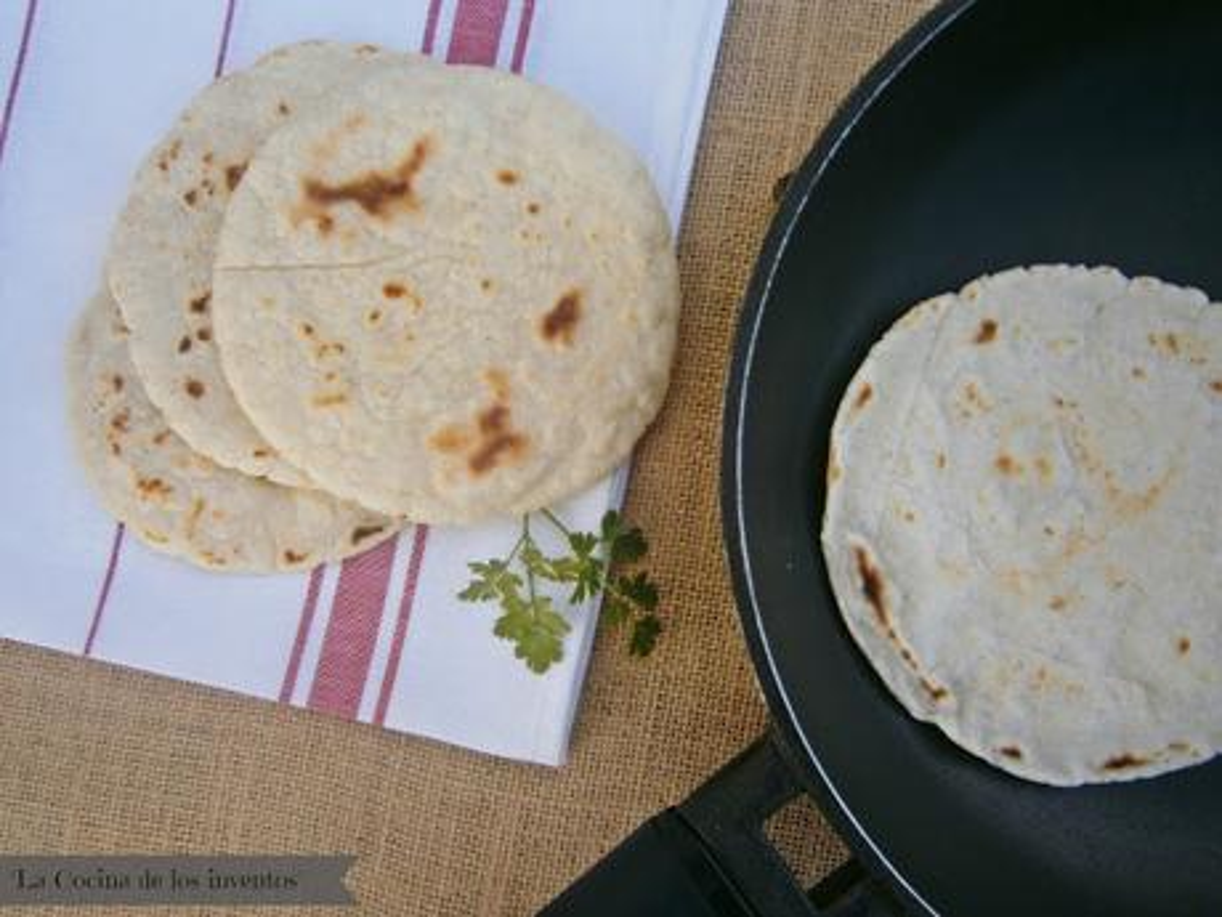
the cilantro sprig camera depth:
631 millimeters
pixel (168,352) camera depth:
632 millimeters
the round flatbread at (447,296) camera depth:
613 millimeters
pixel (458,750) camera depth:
659 millimeters
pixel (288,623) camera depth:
653 millimeters
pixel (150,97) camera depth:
664 millimeters
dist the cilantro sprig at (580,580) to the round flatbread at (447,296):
106 millimeters
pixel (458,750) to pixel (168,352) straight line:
172 millimeters
